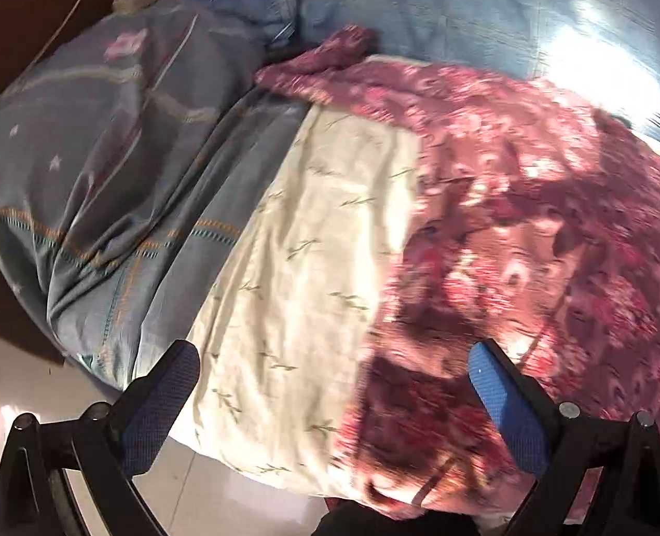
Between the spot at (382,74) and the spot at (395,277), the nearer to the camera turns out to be the spot at (395,277).
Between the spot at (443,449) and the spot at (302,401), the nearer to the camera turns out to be the spot at (443,449).
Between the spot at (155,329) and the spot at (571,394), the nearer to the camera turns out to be the spot at (571,394).
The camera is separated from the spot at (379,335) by 16.5 centimeters.
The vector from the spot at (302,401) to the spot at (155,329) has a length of 11.8 centimeters.
